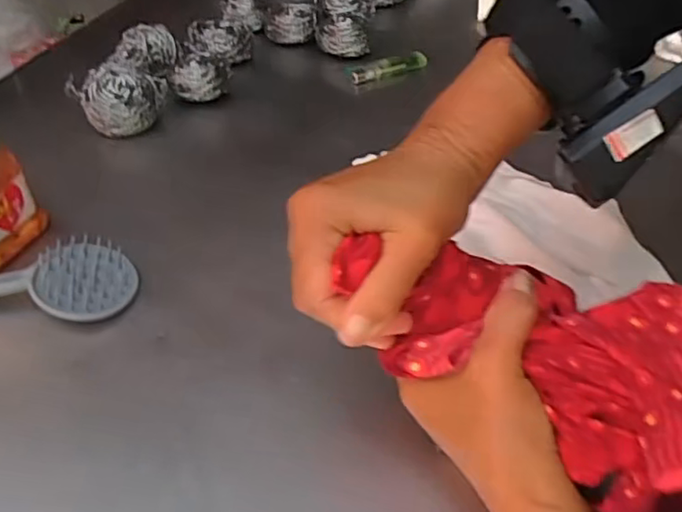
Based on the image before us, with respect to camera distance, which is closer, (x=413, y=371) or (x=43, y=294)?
(x=413, y=371)

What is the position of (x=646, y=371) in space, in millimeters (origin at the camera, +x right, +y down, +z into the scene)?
(128, 48, 262)

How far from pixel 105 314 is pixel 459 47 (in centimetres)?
47.5

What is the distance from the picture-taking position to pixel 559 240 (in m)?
0.44

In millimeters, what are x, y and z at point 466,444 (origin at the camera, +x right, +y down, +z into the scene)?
(56, 84, 278)

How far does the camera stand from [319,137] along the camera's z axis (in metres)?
0.57

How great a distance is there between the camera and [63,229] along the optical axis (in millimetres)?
491

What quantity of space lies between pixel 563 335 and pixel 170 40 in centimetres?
51.9

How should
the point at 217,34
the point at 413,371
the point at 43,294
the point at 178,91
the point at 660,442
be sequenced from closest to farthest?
the point at 660,442
the point at 413,371
the point at 43,294
the point at 178,91
the point at 217,34

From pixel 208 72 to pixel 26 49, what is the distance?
3.461 ft

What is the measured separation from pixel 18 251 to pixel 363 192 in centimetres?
32.2

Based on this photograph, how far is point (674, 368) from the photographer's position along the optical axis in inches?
10.48

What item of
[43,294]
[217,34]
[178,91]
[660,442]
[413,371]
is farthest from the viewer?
[217,34]

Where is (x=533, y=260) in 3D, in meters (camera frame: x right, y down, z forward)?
(0.131, 0.003, 0.429)

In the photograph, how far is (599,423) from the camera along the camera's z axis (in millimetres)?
261

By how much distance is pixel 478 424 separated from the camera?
0.897ft

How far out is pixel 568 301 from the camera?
1.087 feet

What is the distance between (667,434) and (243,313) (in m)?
0.26

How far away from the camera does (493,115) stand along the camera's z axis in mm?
274

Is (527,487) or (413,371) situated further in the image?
(413,371)

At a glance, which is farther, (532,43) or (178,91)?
(178,91)

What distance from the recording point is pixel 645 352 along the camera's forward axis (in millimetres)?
270

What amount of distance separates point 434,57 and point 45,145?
0.40 meters
